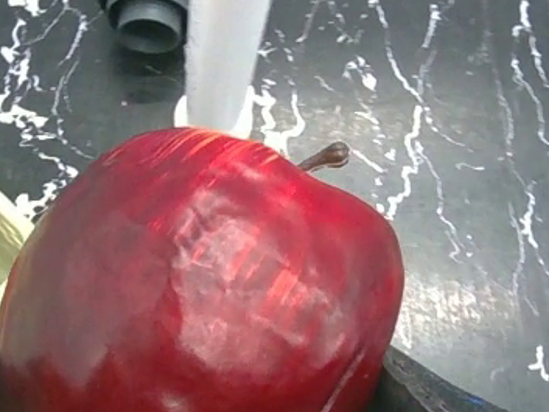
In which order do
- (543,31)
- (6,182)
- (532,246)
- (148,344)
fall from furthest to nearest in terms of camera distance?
(543,31) > (532,246) > (6,182) > (148,344)

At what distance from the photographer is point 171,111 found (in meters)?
0.35

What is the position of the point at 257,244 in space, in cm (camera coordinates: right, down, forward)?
(-0.3, 0.6, 10.6)

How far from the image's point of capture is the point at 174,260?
0.10 meters

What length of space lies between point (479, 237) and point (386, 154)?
61mm

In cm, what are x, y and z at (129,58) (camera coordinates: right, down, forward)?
(-7.7, -7.8, 35.6)

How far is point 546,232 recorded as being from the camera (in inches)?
13.90

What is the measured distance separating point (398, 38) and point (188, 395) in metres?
0.32

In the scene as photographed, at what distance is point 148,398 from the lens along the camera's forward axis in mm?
97

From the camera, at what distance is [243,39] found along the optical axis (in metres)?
0.22

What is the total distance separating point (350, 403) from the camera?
0.375ft

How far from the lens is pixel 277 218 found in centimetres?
11.0

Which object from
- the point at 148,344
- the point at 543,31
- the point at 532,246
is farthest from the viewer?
the point at 543,31

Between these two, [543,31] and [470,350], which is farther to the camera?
[543,31]

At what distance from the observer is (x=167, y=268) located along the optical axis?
10.2cm

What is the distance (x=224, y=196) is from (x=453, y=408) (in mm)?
47

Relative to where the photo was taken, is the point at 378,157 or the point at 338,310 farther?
the point at 378,157

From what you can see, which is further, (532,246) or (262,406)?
(532,246)

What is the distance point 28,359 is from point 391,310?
0.205 feet

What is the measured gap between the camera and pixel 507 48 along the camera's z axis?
38.5cm

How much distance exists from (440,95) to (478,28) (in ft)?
0.15

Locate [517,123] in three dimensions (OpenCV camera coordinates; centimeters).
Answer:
(12.4, -4.2, 37.1)

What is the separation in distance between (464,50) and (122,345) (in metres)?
0.32
